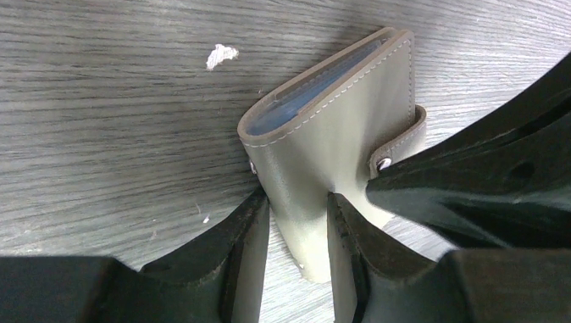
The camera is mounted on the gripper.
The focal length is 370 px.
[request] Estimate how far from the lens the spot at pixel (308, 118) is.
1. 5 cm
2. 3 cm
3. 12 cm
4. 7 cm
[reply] 3
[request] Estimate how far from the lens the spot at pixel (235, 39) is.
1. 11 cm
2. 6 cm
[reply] 1
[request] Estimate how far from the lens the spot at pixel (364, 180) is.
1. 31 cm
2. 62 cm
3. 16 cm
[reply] 3
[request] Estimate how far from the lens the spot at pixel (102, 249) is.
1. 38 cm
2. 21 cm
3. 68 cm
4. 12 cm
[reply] 4
